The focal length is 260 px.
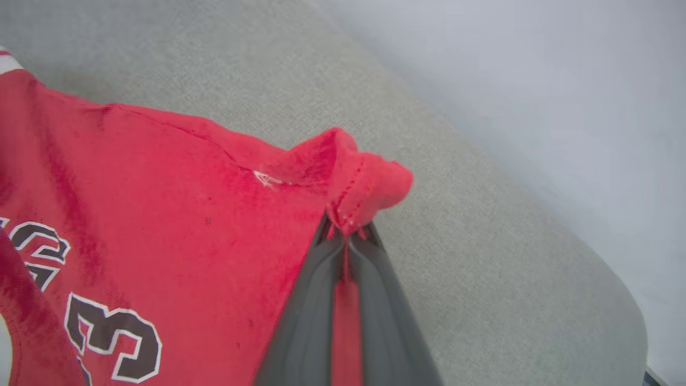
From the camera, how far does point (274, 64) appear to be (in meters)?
0.29

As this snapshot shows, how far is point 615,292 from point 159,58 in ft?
1.96

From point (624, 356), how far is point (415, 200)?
31.7 cm

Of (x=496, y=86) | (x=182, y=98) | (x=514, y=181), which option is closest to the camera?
(x=182, y=98)

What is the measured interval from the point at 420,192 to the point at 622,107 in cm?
28.1

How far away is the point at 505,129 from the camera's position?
430 millimetres

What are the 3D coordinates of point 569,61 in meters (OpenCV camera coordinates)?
(0.281, -0.157, 0.308)

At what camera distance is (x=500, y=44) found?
347 mm

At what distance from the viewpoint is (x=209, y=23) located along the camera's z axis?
29.4 cm

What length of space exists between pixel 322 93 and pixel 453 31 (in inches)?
9.45

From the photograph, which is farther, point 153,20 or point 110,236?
point 153,20

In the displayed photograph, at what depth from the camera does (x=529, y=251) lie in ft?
0.94

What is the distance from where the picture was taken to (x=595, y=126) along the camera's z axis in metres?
0.34

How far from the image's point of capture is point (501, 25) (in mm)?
332

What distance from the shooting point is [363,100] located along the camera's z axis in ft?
1.00

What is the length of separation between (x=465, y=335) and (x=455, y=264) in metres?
0.07

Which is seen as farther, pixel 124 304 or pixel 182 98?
pixel 182 98

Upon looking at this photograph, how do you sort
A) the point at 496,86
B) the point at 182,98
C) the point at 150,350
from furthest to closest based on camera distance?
the point at 496,86, the point at 182,98, the point at 150,350

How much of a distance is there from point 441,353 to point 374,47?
0.48 metres

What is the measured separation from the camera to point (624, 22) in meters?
0.25

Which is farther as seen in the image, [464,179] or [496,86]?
[496,86]

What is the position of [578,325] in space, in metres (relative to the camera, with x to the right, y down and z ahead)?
(0.262, 0.150, 0.274)

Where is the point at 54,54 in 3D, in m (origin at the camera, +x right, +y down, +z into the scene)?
(-0.290, -0.137, 0.248)
